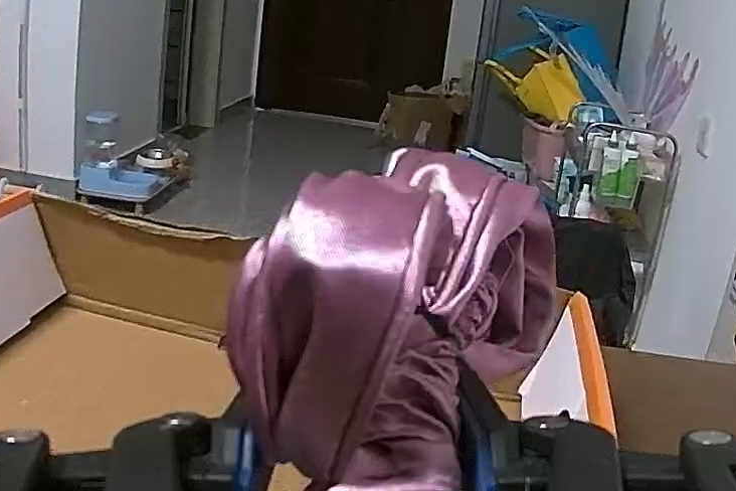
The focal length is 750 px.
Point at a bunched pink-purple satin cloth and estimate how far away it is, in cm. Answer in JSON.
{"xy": [392, 320], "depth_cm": 9.8}
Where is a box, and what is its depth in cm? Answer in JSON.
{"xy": [123, 349], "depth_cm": 40.0}
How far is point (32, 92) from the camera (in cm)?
264.5
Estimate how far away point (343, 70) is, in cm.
469.0
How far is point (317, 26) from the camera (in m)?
4.62
